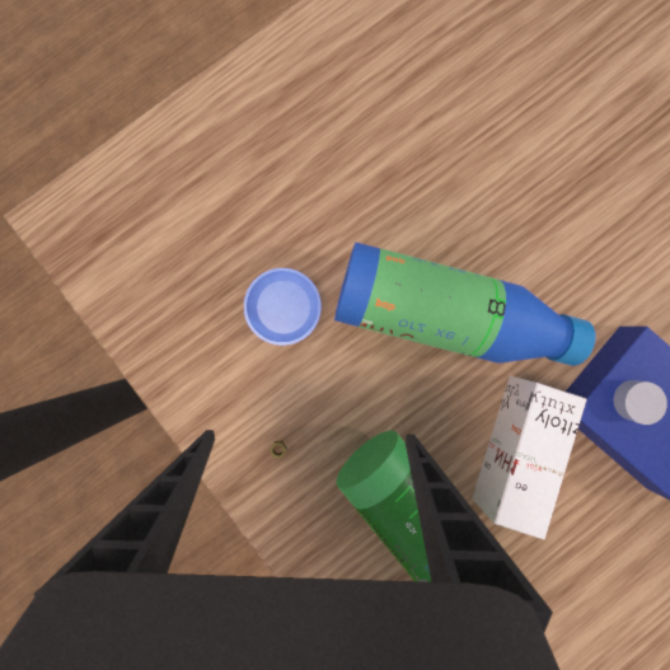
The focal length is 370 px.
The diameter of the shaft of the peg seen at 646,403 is 2.6 cm.
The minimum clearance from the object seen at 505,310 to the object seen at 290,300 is 1.0 cm.
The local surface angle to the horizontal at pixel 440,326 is 33°.
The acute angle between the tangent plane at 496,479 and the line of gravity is 0°.
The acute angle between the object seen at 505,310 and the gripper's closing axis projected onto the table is 14°.
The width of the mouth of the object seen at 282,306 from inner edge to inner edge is 4.7 cm.
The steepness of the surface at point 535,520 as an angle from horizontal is 0°.
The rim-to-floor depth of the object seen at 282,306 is 0.8 cm.
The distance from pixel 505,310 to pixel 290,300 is 13.2 cm.
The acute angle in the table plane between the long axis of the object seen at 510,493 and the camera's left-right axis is 72°.
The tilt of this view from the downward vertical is 3°.
